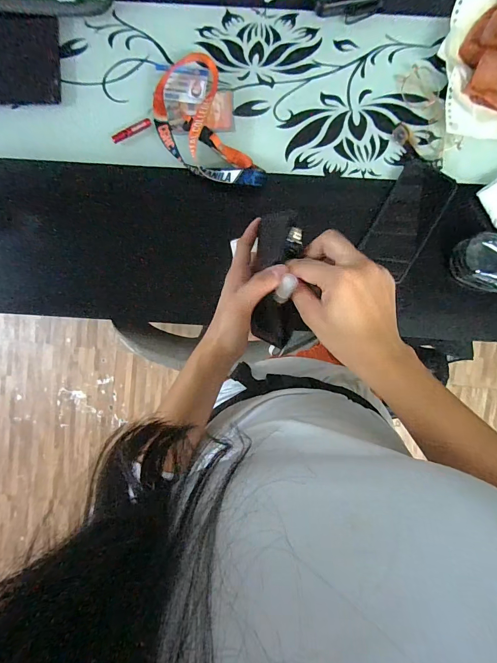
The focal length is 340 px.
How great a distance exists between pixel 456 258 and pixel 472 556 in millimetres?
455

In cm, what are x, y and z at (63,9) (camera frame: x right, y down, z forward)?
(-26.4, -46.0, 48.5)

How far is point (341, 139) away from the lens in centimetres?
50.4

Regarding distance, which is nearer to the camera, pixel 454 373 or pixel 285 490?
pixel 285 490

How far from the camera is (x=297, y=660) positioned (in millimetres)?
126

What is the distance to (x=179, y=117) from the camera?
0.495m

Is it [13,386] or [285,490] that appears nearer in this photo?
[285,490]

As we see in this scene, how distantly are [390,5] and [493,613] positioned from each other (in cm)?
68.0

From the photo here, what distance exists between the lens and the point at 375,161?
50.6 centimetres

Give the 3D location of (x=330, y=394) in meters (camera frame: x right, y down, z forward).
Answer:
(0.091, 0.070, 0.376)

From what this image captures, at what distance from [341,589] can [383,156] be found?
21.35 inches

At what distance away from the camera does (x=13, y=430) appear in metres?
1.316

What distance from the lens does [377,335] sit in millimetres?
266

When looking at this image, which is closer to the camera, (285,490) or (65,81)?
(285,490)

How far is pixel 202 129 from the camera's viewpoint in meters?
0.474

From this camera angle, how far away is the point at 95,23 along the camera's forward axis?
19.40 inches

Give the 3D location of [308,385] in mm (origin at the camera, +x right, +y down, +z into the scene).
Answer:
(70, 63, 396)

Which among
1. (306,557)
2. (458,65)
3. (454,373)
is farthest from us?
(454,373)

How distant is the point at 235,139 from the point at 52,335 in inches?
43.57

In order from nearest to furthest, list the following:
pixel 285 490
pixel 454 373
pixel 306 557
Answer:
1. pixel 306 557
2. pixel 285 490
3. pixel 454 373

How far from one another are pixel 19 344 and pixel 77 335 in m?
0.227

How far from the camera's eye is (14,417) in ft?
4.298

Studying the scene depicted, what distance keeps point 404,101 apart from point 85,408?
1346 millimetres
